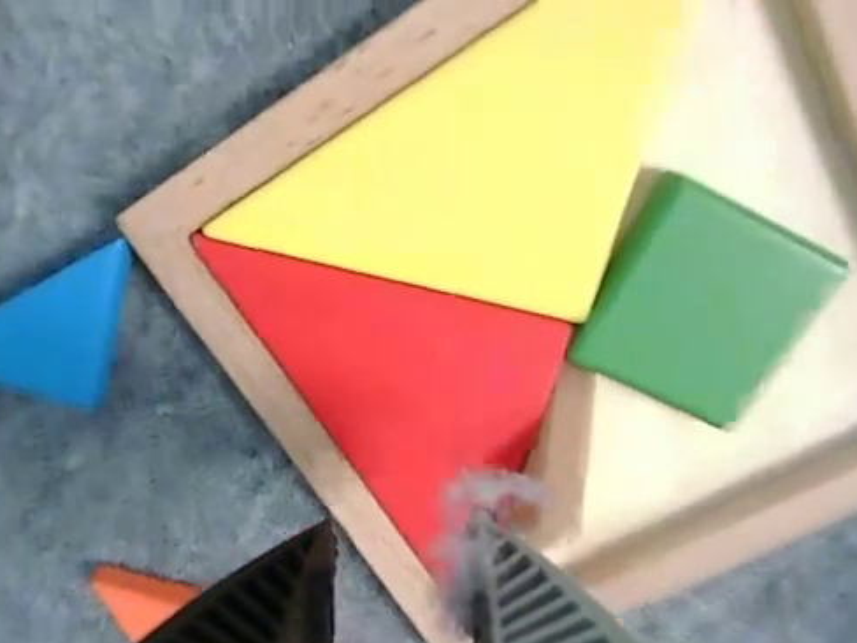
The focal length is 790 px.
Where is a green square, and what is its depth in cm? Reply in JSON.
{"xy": [712, 288], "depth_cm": 13.5}
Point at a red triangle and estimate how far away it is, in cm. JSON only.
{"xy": [427, 385], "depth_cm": 14.6}
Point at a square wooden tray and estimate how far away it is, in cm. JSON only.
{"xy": [798, 115], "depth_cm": 12.9}
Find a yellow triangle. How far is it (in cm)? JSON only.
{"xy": [482, 185], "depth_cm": 13.0}
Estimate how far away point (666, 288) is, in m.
0.135
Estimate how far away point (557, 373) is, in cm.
14.4
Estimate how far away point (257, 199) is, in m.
0.133
